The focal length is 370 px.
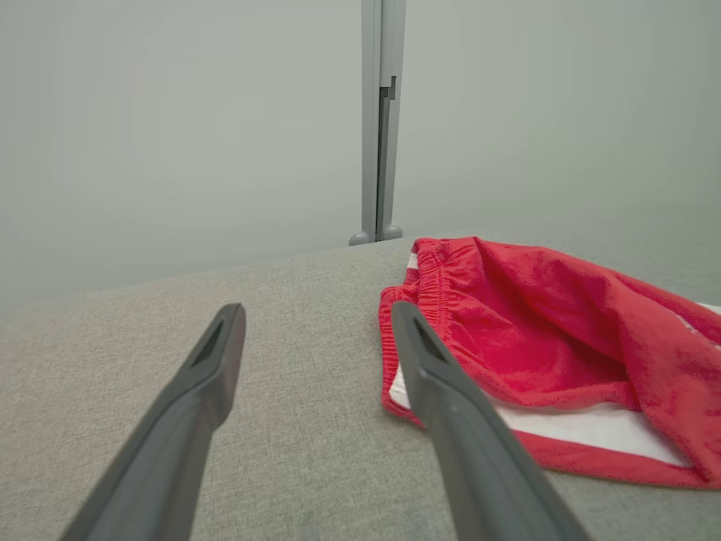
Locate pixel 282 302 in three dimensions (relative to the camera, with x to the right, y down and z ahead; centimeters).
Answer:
(-6.7, 2.8, 31.3)

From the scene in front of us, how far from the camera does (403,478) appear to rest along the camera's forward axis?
183 millimetres

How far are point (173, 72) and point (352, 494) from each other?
1.823 feet

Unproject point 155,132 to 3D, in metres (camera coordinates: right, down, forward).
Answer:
(-0.297, -0.201, 0.517)

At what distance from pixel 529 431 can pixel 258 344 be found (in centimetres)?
18.0

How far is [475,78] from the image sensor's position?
0.64 m

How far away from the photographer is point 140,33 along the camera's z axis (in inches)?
17.95

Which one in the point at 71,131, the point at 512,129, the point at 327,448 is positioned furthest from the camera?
the point at 512,129

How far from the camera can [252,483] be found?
17.8 centimetres

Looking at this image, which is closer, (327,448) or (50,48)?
(327,448)

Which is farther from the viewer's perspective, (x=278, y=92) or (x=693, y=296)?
(x=278, y=92)

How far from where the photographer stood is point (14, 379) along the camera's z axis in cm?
23.6

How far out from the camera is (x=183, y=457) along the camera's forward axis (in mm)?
61

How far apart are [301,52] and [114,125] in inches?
11.25

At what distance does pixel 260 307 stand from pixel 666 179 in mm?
1013

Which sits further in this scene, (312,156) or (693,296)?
(312,156)

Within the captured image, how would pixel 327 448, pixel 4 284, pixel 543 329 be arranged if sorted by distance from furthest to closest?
pixel 4 284 > pixel 543 329 > pixel 327 448

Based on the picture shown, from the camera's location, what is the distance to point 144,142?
20.37 inches

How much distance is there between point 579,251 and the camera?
0.39 metres

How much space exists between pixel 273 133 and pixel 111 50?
0.23m

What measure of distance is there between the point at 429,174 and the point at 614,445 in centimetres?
58.9

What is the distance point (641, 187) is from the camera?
883mm

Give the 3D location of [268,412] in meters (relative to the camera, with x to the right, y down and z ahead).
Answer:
(-0.055, 0.085, 0.213)
